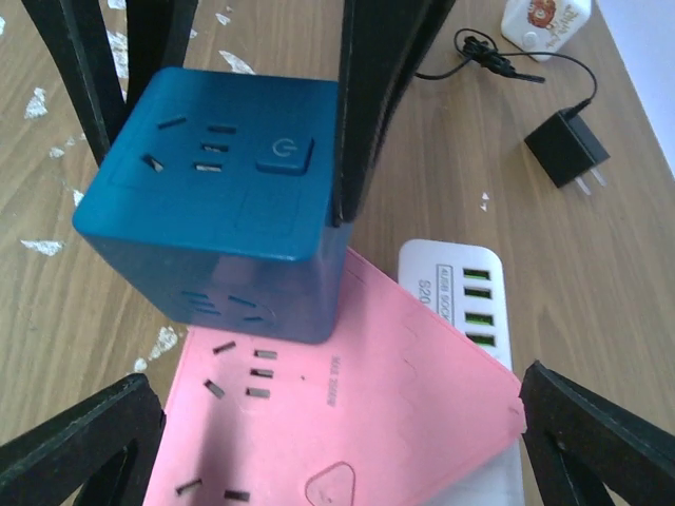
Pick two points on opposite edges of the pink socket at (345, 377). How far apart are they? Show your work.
Real span ≈ 11.0 cm
Endpoints: (174, 377), (516, 377)
Span in the image = 516 − 174 = 342 px
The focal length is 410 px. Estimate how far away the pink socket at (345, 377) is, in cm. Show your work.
Depth = focal length × real span ÷ span in the image = 410 × 11.0 ÷ 342 = 13.2 cm
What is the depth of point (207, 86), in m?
0.11
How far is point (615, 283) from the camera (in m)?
0.30
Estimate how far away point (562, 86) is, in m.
0.40
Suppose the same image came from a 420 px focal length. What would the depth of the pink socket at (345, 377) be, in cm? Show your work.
Depth = focal length × real span ÷ span in the image = 420 × 11.0 ÷ 342 = 13.5 cm
